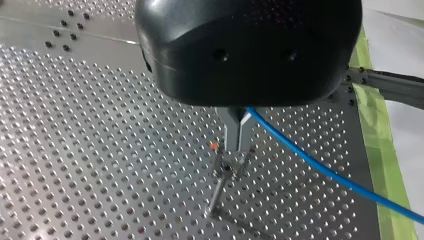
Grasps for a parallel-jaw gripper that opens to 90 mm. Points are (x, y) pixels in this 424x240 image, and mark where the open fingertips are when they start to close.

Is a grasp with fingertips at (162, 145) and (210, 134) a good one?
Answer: No

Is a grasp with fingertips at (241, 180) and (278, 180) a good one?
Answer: No

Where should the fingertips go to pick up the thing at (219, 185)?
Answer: [[200, 174], [237, 174]]

